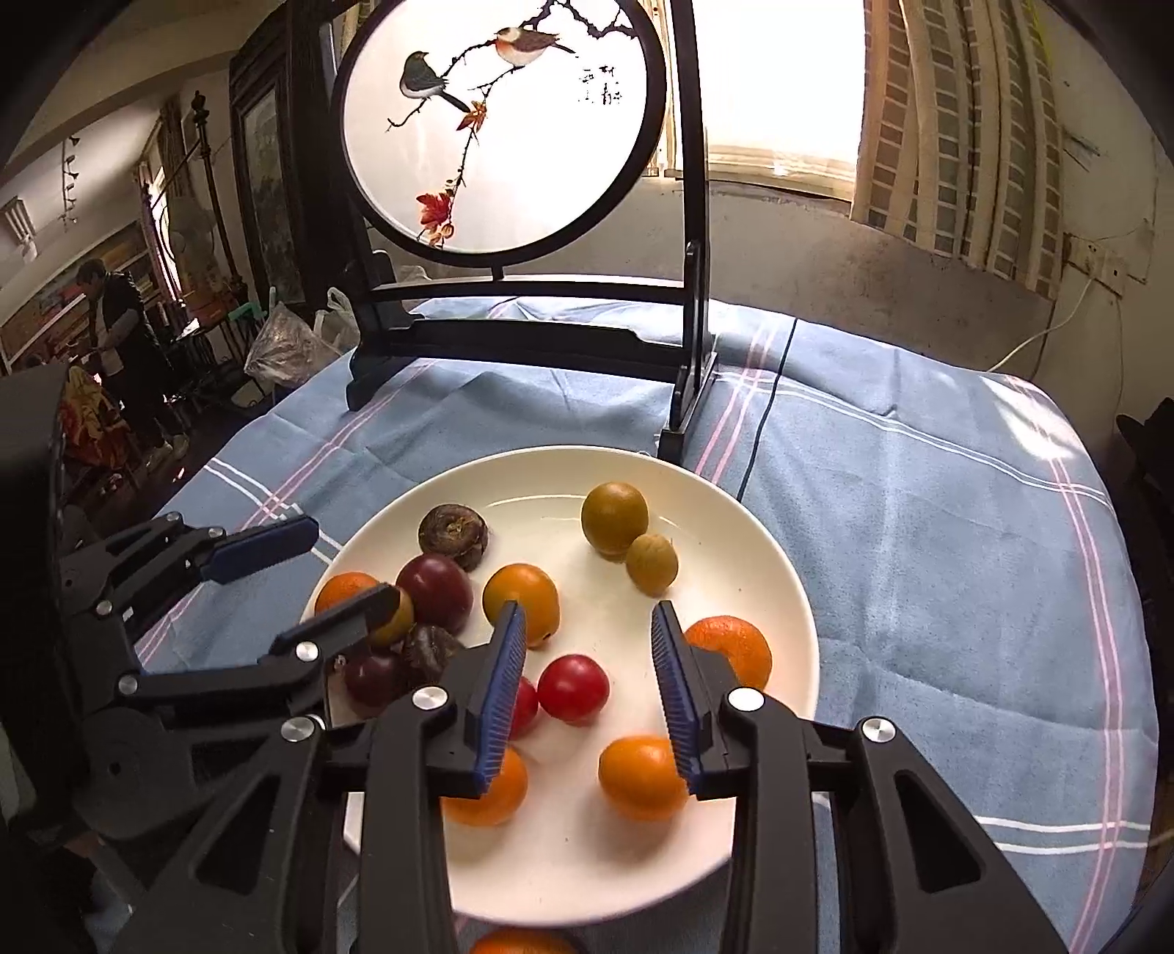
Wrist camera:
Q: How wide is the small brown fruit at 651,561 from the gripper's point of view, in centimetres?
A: approximately 2.8 cm
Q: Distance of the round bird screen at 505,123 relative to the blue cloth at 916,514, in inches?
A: approximately 16.3 in
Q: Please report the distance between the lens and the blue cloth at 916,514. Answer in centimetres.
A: approximately 25.8 cm
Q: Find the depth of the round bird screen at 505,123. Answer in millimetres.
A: approximately 248 mm
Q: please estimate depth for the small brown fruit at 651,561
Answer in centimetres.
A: approximately 22.1 cm
